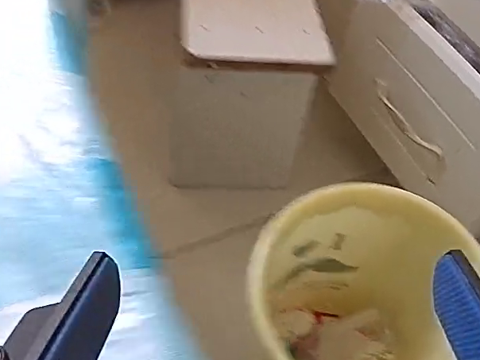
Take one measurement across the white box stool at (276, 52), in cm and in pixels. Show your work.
Real size ≈ 16.8 cm
Endpoints: (182, 46), (333, 57)
Size in pixels = sqrt((333 - 182)^2 + (57 - 46)^2) = 151 px
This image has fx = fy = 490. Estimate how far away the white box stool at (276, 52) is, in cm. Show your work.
Depth = focal length * real size / size in pixels = 490 * 16.8 / 151 = 54.5 cm
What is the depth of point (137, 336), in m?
0.154
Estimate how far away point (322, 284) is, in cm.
54.9
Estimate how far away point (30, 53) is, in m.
0.233
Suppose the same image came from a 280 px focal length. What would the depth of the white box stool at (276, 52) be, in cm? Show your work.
Depth = focal length * real size / size in pixels = 280 * 16.8 / 151 = 31.2 cm
